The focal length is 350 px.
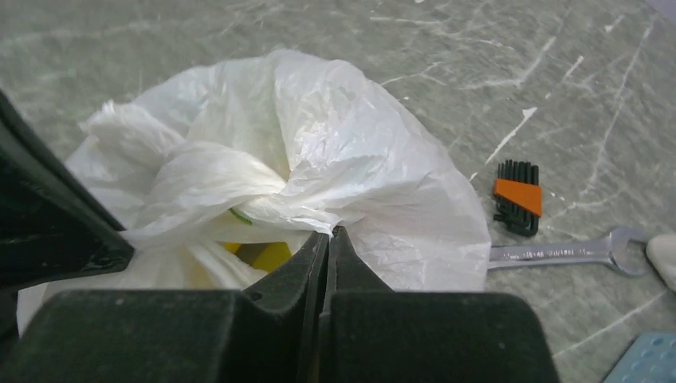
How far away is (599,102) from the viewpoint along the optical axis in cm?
39.0

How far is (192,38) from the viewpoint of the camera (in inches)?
12.87

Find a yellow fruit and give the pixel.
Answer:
(269, 255)

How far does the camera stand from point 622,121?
386mm

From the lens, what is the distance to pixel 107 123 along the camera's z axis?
0.197 meters

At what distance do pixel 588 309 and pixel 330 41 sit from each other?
351mm

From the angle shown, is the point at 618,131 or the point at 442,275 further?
the point at 618,131

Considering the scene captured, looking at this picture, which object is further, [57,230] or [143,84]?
[143,84]

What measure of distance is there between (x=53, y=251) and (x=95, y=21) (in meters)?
0.289

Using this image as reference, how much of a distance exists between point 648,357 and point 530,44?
33.0 centimetres

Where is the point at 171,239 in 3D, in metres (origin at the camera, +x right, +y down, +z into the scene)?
(-0.076, 0.022, 0.152)

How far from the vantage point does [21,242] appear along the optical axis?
0.114 metres

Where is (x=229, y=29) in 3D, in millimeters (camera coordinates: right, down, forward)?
(-112, -158, 338)

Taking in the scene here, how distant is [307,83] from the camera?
0.566 ft

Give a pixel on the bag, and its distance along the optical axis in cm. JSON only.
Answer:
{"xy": [319, 152], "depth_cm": 15.5}

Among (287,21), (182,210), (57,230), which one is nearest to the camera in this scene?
(57,230)

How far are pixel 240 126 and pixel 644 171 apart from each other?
0.422 m

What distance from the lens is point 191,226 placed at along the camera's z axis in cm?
15.0

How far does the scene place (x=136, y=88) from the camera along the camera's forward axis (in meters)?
0.302
